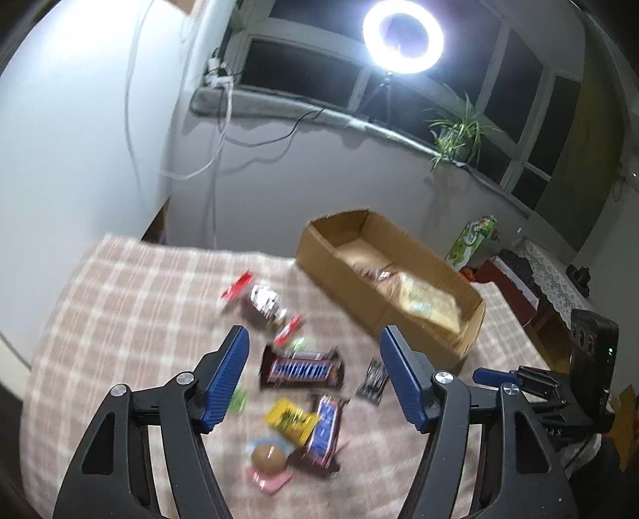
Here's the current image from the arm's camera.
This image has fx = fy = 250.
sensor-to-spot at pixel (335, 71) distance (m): 1.058
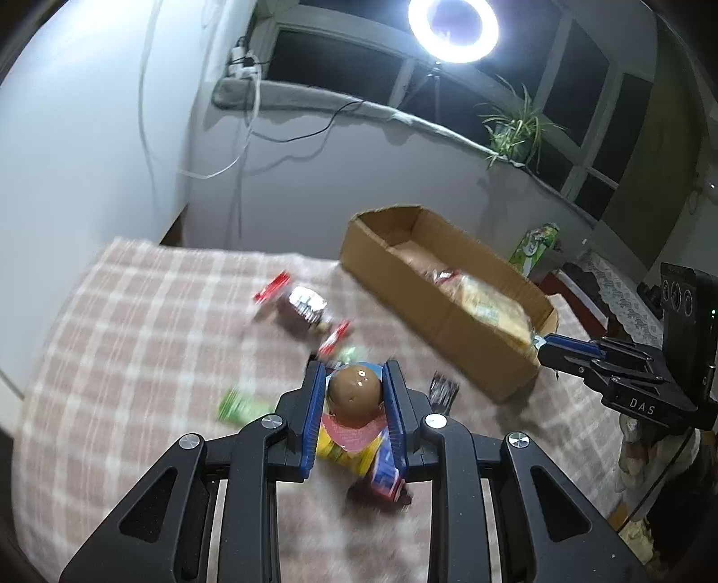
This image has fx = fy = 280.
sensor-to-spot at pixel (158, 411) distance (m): 0.145
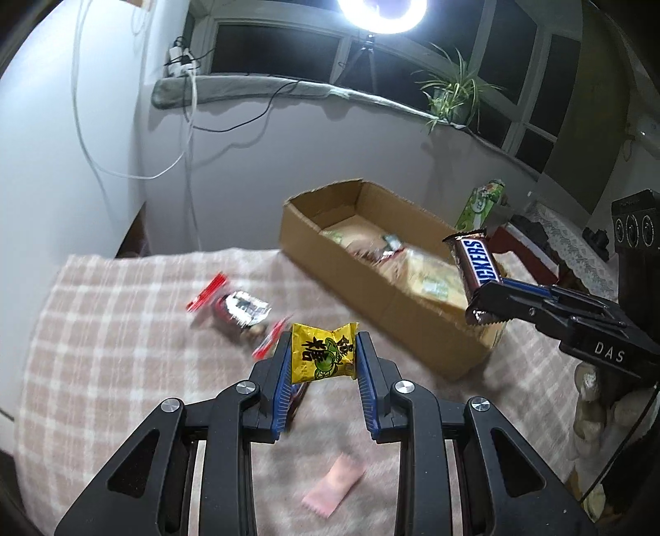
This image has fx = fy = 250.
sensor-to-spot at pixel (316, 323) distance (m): 0.235
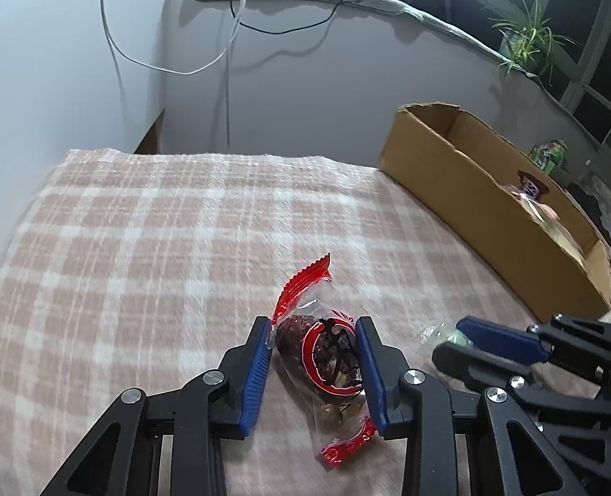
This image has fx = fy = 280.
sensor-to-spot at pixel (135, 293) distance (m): 0.127
